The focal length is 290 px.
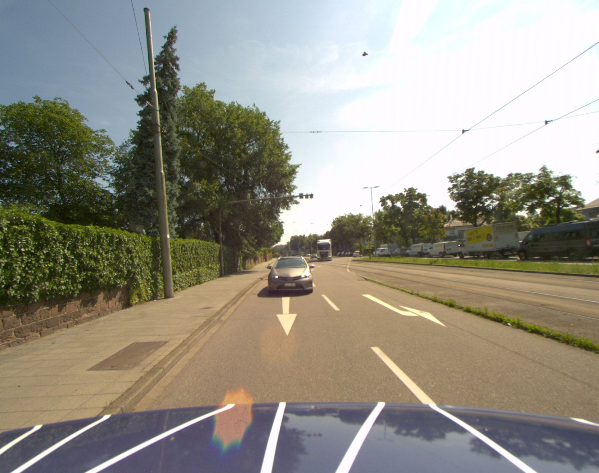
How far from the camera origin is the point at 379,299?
1002cm

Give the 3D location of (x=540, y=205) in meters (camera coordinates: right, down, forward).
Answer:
(19.89, -2.44, 25.72)

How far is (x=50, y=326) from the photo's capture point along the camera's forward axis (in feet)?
18.5

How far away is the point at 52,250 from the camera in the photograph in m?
5.47

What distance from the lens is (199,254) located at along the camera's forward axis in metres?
15.6

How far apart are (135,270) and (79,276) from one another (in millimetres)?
2757

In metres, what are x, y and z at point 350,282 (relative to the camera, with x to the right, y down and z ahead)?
(2.75, 2.59, 16.21)

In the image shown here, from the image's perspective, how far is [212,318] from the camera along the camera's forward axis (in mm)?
7365

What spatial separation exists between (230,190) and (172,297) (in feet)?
53.9

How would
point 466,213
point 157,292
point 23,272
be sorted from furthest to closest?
point 466,213 > point 157,292 > point 23,272

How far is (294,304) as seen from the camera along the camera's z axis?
9.67 meters

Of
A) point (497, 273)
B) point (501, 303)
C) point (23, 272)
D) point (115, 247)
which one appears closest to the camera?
point (23, 272)

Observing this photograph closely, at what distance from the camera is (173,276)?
39.7 ft

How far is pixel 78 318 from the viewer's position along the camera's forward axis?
643 centimetres

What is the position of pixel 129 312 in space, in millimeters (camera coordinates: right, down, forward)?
(-5186, 2305, 8418)

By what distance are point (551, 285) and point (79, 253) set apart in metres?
14.9

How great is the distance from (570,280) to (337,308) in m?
9.53

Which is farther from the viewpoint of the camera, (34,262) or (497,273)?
(497,273)

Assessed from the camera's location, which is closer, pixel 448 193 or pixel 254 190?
pixel 254 190

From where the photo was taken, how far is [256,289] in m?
14.2

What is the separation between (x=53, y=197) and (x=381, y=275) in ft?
70.5

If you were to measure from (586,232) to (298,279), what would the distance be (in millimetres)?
19708

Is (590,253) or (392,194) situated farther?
(392,194)
